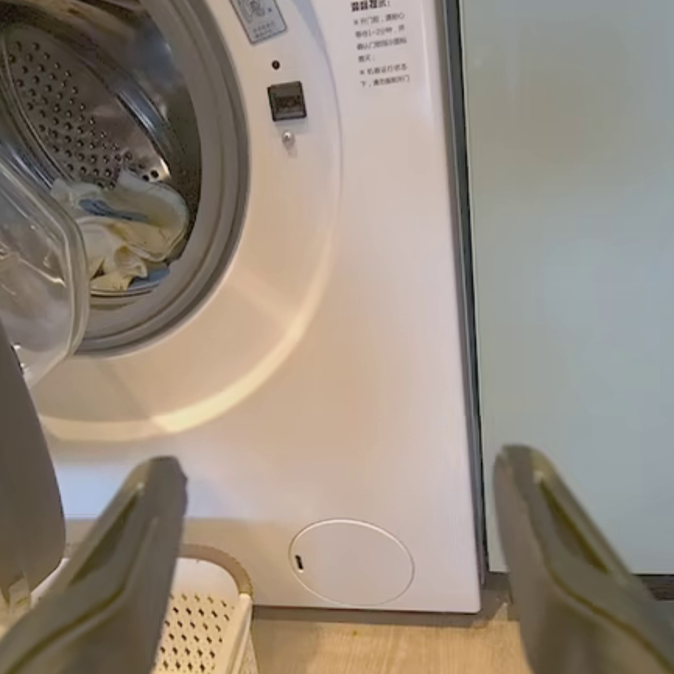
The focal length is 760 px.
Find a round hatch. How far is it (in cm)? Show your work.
Pixel: (351, 562)
Opposite edges: (291, 563), (413, 563)
Apparent size = 413 − 291 = 122 px
Real size ≈ 11.2 cm
Distance from the camera = focal length × real size ÷ apparent size = 760 × 11.2 ÷ 122 = 69.8 cm
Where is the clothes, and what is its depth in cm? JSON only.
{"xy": [119, 231], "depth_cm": 58.5}
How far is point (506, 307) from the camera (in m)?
0.527
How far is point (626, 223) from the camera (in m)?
0.482
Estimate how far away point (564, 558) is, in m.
0.086
